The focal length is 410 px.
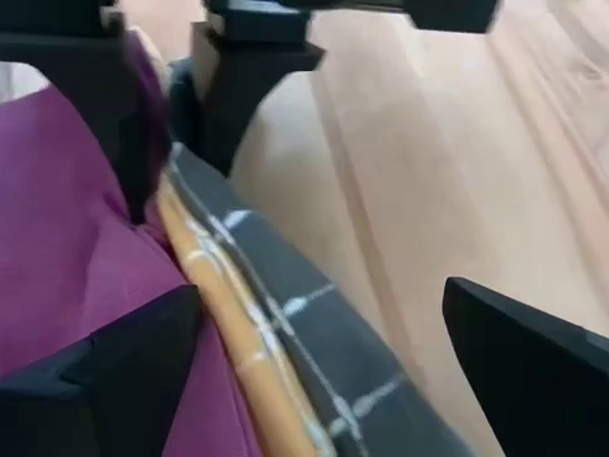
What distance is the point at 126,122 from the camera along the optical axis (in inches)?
4.56

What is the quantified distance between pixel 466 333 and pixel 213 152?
9.0 centimetres

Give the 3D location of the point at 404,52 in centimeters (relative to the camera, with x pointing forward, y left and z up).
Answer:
(19.8, -4.7, 8.4)

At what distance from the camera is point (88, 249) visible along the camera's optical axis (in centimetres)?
15.1

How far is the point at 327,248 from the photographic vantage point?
158mm

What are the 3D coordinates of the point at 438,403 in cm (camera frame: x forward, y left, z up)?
(12.9, -4.1, -5.4)

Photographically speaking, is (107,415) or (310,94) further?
(310,94)

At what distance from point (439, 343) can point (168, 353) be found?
9.0 centimetres

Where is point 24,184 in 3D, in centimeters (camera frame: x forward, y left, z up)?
(16.5, 11.7, 1.8)

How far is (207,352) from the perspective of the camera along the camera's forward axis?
107 mm

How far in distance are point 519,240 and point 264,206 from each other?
0.096 m

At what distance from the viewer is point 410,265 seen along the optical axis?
0.493 feet

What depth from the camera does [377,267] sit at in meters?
0.152

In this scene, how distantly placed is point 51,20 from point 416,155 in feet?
0.435

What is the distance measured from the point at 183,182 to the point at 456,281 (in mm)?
82

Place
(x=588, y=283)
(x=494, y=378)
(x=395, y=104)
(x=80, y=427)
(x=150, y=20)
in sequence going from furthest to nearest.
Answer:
1. (x=150, y=20)
2. (x=395, y=104)
3. (x=588, y=283)
4. (x=494, y=378)
5. (x=80, y=427)

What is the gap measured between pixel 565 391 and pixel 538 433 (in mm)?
12

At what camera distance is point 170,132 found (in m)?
0.132

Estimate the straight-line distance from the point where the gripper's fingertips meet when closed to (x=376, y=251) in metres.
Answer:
0.051

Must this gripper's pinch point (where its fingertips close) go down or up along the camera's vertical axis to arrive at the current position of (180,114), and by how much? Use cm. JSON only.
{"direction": "up", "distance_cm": 5.8}

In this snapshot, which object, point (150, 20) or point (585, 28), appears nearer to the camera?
point (585, 28)

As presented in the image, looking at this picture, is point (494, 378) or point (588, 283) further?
point (588, 283)

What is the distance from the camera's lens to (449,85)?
0.184 m

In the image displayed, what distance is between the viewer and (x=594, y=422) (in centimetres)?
6.4

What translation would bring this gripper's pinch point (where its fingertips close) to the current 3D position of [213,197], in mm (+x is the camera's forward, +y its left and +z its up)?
(12, 32, 29)

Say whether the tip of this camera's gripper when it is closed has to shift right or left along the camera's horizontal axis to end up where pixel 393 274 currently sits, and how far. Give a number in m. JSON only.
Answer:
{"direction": "right", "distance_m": 0.027}

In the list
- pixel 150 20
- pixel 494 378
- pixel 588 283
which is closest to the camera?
pixel 494 378
